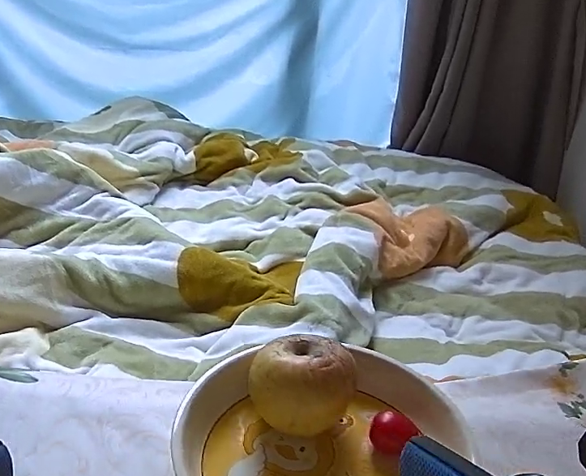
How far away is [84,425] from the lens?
0.385m

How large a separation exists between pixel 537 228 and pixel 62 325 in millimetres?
896

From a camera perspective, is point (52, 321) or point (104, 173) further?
point (104, 173)

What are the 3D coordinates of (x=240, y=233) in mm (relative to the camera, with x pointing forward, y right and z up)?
(992, -86, 8)

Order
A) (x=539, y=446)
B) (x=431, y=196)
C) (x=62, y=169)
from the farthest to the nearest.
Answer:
(x=431, y=196) > (x=62, y=169) > (x=539, y=446)

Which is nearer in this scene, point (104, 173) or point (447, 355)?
point (447, 355)

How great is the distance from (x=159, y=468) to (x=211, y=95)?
4.271 ft

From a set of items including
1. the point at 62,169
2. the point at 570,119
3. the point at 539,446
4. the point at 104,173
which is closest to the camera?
the point at 539,446

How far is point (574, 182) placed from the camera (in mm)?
1373

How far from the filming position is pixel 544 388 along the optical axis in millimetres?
487

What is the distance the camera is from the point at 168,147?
118.0 centimetres

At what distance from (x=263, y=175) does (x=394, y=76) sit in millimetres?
641

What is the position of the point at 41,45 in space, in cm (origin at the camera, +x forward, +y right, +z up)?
(142.4, -63.2, 51.9)

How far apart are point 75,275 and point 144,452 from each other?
0.461 m

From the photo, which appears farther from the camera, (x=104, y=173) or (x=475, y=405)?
(x=104, y=173)

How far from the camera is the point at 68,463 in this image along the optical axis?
0.354 m

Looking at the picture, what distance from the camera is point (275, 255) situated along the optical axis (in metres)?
0.938

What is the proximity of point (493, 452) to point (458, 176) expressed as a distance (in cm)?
98.5

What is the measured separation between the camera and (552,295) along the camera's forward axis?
928 mm

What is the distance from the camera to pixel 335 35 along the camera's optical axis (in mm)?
1524

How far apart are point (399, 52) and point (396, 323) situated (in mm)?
957

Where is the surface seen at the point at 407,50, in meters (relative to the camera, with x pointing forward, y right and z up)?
(1.435, 0.290, 0.464)

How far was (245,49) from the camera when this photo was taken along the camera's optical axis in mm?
1507
